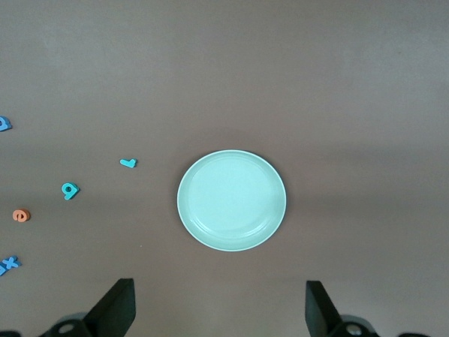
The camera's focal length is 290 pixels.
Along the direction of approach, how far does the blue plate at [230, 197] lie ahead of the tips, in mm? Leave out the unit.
384
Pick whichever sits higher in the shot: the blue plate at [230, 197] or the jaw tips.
the blue plate at [230, 197]
